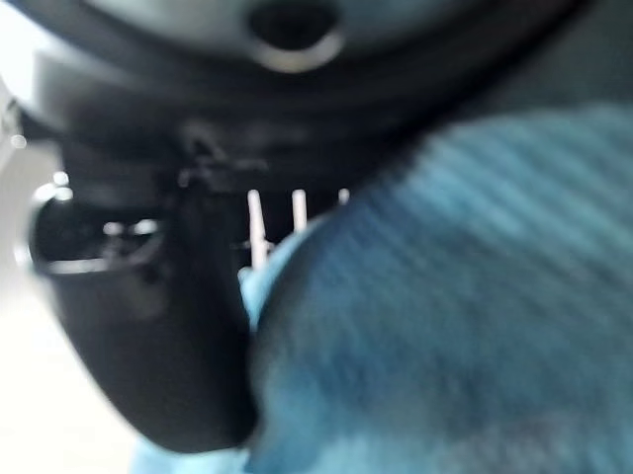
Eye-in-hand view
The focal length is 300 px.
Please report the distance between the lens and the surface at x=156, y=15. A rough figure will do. I'd say 0.04 m.
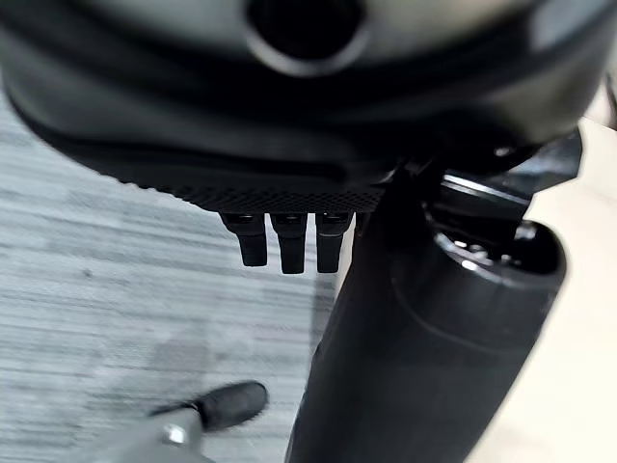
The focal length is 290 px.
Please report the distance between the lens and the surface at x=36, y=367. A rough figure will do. I'd say 0.52 m.
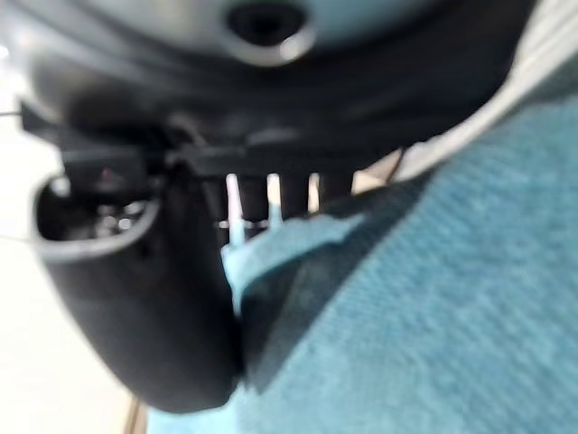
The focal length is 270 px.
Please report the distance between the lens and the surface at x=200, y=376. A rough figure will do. I'd say 0.08 m.
